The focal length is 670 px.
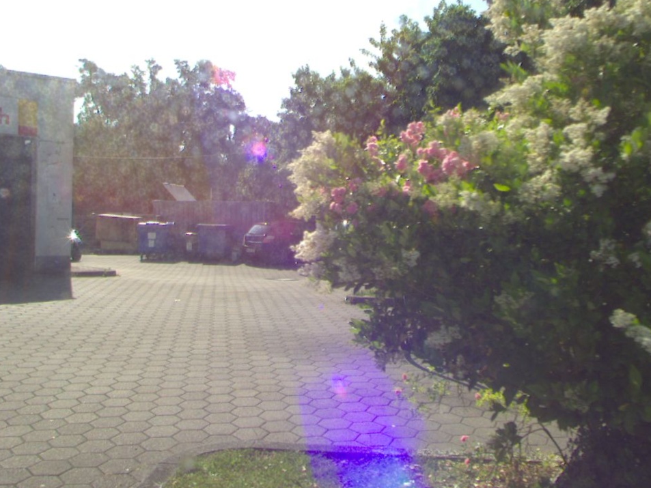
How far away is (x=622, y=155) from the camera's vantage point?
2148 millimetres

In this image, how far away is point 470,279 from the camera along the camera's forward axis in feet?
8.25

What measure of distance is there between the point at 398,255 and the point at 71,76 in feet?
50.3

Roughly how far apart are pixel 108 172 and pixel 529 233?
80.3 meters

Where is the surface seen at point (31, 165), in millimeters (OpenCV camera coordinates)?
(-7908, -2026, 17543)

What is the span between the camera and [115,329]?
782cm

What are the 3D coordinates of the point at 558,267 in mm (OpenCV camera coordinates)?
(744, 72, 2203)

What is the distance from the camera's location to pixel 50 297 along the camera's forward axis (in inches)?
401

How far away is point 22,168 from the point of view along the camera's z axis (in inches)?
712

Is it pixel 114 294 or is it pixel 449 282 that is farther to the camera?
pixel 114 294

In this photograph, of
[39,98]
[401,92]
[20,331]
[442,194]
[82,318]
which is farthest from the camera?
[401,92]

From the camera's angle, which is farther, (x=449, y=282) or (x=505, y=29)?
(x=505, y=29)

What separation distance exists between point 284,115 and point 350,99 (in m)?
2.68

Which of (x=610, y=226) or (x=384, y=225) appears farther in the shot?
(x=384, y=225)

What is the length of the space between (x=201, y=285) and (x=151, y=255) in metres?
11.9

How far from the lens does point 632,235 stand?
223 cm

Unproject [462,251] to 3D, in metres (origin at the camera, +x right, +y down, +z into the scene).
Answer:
(0.51, 0.02, 2.56)

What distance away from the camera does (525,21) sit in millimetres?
3046

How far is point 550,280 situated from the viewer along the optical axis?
2260mm

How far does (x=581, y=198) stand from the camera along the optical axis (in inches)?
88.7

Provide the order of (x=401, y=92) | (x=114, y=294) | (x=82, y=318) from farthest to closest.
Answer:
(x=401, y=92), (x=114, y=294), (x=82, y=318)

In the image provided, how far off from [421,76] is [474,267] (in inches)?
784

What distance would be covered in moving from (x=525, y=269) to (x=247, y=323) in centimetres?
653
